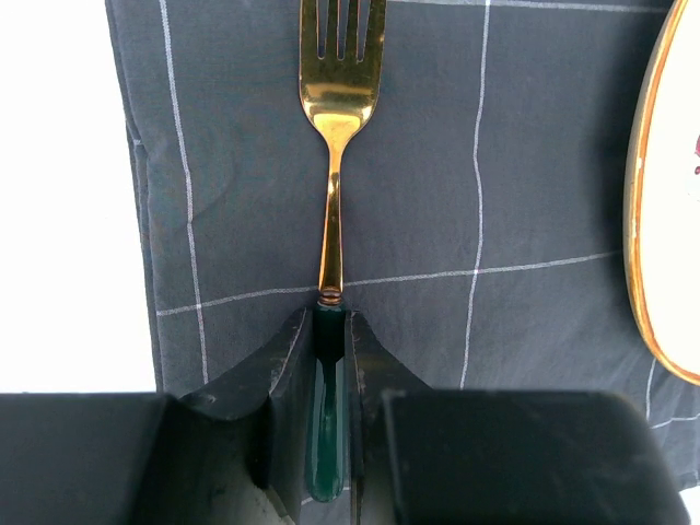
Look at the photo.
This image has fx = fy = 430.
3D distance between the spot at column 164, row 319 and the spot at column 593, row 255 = 15.7 centimetres
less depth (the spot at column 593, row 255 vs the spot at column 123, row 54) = The spot at column 123, row 54
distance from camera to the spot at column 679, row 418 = 20.4 centimetres
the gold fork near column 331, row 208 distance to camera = 13.1 centimetres
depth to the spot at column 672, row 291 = 17.4 centimetres
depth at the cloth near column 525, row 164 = 14.8 centimetres
